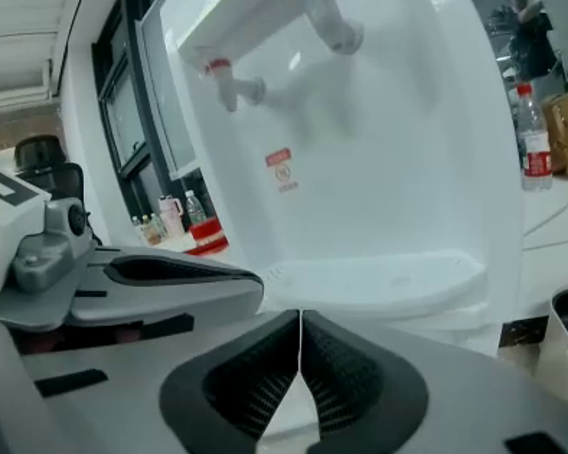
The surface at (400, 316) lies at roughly 14.8 cm from the camera.
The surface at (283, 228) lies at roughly 25.1 cm from the camera.
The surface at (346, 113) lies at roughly 16.3 cm from the camera.
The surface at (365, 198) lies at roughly 18.3 cm from the camera.
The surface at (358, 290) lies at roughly 17.2 cm from the camera.
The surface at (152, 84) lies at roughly 121.6 cm from the camera.
